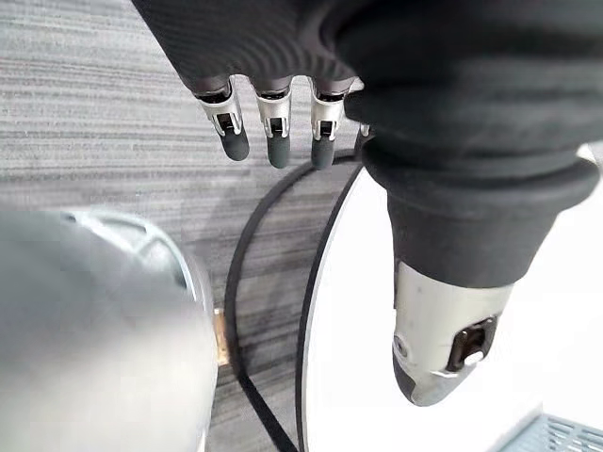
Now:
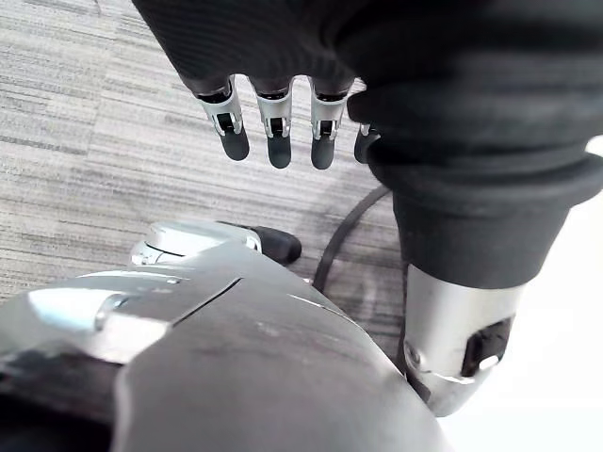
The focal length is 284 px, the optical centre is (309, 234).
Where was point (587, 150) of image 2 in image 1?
on the gripper
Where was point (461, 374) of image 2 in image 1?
on the gripper
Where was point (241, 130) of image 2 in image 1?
on the gripper
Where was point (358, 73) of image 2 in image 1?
on the gripper
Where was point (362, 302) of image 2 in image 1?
[274, 313]
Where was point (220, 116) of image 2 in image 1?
on the gripper
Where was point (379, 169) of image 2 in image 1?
on the gripper
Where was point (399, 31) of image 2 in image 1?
on the gripper
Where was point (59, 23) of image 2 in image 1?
out of view
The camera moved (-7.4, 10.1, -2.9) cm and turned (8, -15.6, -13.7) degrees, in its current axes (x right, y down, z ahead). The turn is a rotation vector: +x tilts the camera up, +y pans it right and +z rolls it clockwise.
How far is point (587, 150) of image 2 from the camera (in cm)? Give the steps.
Match in image 1: it moves with the camera, so can't triangulate
Estimated depth ≈ 5.5 cm
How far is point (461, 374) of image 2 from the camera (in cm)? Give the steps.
Match in image 1: it moves with the camera, so can't triangulate
Estimated depth ≈ 8.1 cm
